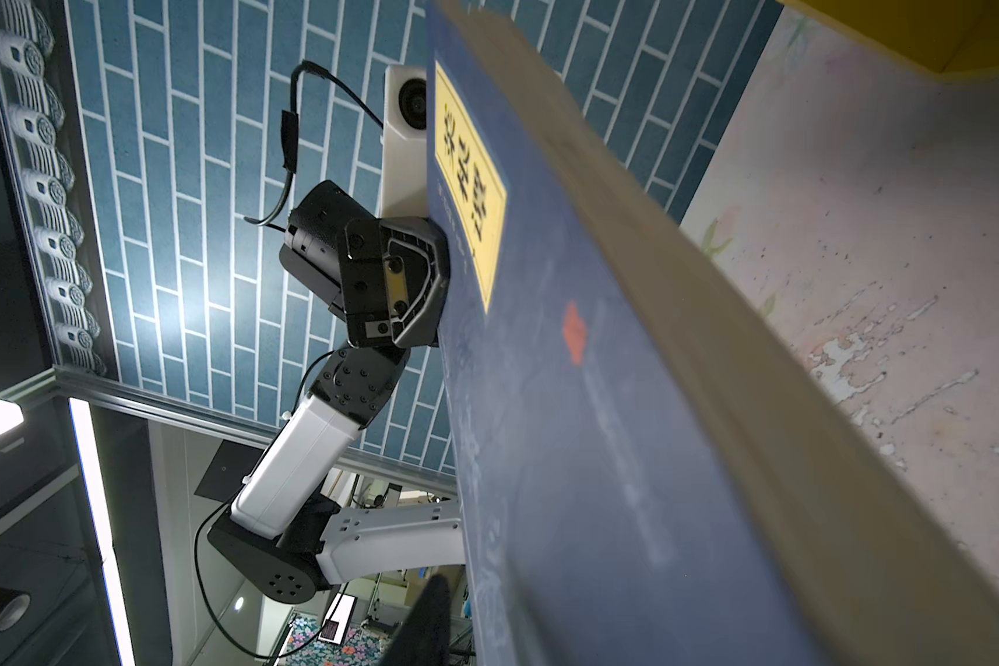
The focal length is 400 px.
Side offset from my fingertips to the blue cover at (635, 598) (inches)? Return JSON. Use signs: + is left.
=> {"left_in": -0.8}
